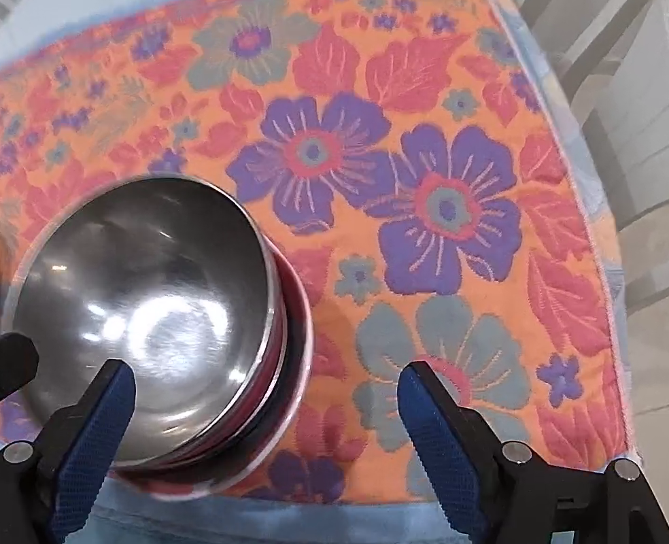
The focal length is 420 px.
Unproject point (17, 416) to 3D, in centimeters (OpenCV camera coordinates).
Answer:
(-22.2, 10.9, 22.5)

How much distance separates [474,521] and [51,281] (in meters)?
0.183

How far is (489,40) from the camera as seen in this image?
292 mm

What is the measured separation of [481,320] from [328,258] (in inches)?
3.71

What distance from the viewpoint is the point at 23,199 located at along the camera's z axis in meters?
0.300

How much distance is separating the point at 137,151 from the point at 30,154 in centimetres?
14.3

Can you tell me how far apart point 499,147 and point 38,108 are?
0.448 metres

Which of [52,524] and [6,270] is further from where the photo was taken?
[6,270]

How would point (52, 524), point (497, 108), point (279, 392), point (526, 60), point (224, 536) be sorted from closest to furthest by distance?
point (52, 524) → point (279, 392) → point (224, 536) → point (497, 108) → point (526, 60)

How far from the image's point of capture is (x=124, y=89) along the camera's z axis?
13.02 inches

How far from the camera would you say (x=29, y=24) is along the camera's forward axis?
46.4 cm

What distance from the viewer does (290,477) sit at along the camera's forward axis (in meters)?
0.201

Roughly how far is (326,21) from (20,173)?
1.065 feet

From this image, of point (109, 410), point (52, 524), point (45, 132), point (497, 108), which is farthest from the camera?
point (45, 132)

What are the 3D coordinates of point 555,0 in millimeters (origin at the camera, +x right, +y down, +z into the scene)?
(378, -418, 499)

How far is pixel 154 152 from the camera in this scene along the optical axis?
0.964 ft

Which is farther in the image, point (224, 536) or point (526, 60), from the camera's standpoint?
point (526, 60)

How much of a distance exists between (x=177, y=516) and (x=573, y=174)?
0.322 m

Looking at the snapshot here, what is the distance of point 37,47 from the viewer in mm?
409

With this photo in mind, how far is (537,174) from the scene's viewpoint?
0.244m

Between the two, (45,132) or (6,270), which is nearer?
(6,270)

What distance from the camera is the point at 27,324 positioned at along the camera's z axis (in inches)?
5.70

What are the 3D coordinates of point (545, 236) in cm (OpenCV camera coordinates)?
(12.9, -2.0, 23.0)
